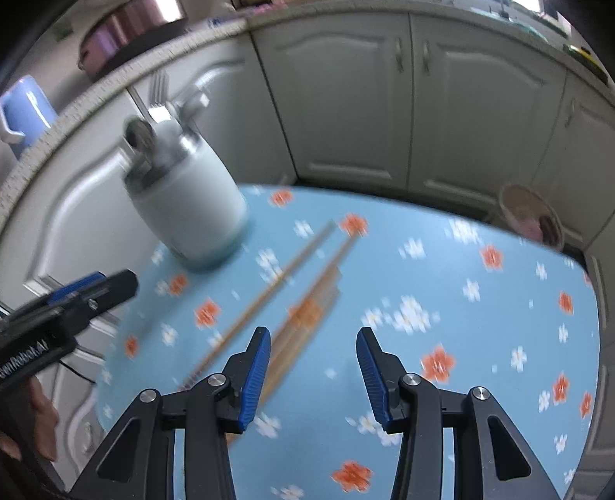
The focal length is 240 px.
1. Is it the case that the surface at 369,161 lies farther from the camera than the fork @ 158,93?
yes
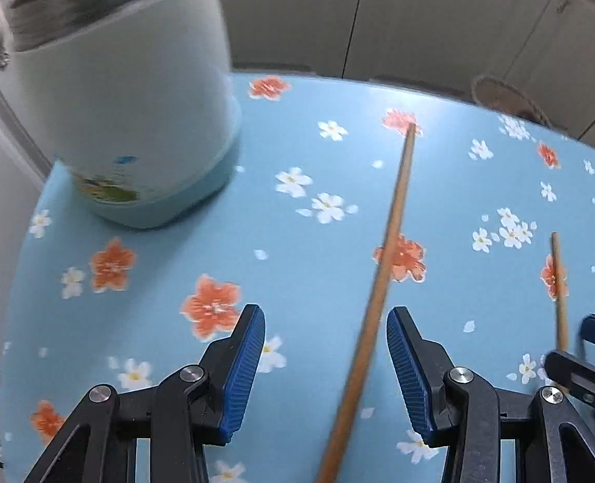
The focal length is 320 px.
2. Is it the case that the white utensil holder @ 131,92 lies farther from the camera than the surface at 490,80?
no
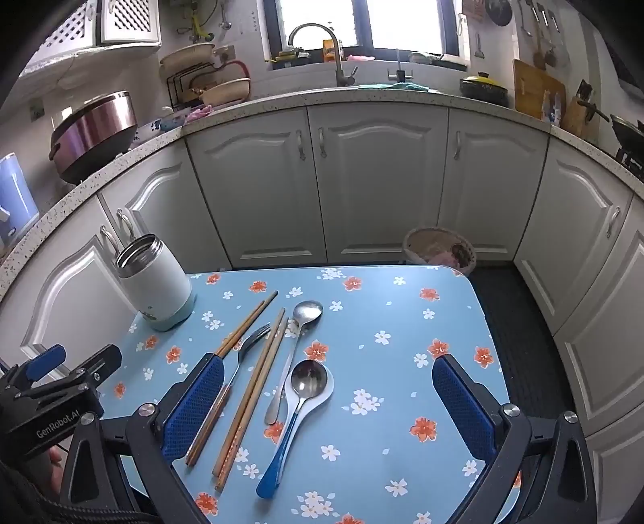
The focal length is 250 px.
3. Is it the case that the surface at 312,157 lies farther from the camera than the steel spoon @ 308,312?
yes
